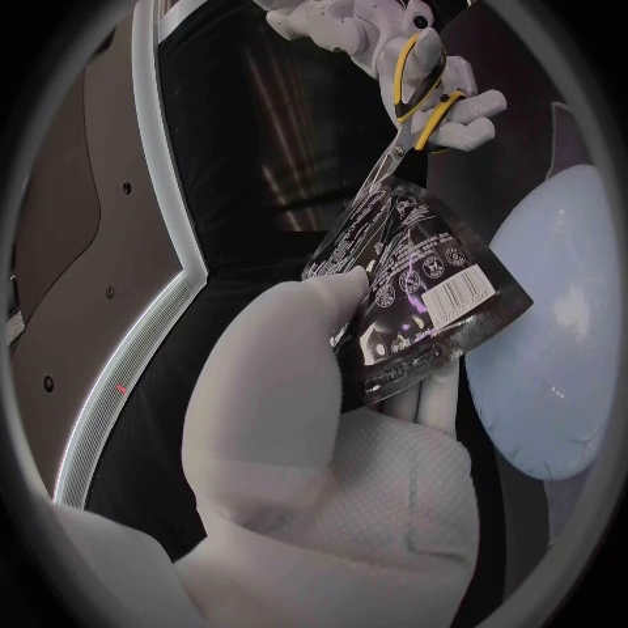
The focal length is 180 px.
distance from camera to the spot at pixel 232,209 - 1.133 m
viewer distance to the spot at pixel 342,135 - 0.809 m
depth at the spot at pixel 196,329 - 1.067 m
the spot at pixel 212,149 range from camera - 0.907 m
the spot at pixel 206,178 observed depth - 1.022 m
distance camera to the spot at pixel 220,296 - 1.274 m
